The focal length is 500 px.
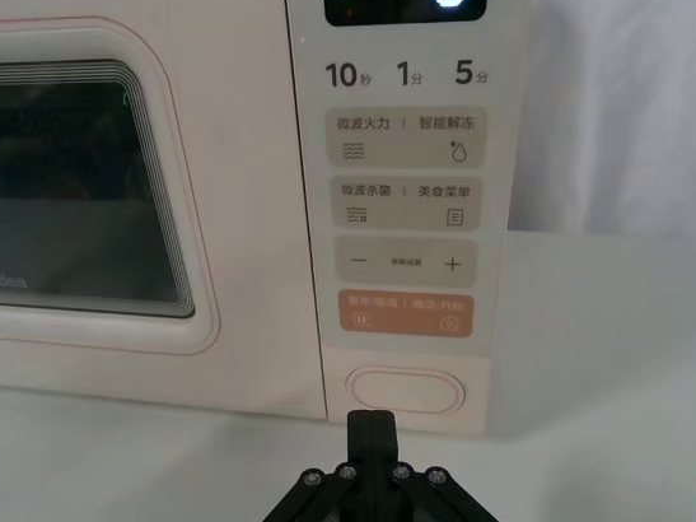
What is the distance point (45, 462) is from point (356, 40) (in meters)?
0.269

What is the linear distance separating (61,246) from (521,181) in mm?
437

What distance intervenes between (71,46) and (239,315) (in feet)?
0.436

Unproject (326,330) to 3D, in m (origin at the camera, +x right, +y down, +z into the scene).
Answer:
(-0.010, 0.032, 0.236)

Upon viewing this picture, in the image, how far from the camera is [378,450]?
0.490 ft

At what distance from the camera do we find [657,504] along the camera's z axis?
237mm

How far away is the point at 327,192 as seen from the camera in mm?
200

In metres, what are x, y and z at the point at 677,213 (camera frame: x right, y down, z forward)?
(0.341, -0.049, 0.515)

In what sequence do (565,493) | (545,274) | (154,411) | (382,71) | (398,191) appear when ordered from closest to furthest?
1. (382,71)
2. (398,191)
3. (565,493)
4. (154,411)
5. (545,274)

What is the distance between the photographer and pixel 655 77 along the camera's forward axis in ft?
1.504

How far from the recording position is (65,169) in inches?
8.89

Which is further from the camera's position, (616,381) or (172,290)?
(616,381)

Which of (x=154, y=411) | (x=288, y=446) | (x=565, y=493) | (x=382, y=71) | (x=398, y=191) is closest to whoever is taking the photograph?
(x=382, y=71)

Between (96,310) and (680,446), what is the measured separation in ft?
1.043

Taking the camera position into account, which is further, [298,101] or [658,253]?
[658,253]

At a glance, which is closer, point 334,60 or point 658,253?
point 334,60

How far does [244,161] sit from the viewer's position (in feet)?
0.658

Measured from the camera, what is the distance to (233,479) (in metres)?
0.258

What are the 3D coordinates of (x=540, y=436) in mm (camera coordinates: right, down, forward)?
(104, 95, 273)

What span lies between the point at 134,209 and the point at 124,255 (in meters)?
0.029

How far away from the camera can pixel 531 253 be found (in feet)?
1.436

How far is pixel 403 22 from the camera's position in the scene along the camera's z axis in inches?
6.45

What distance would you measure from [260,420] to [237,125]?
0.568 ft
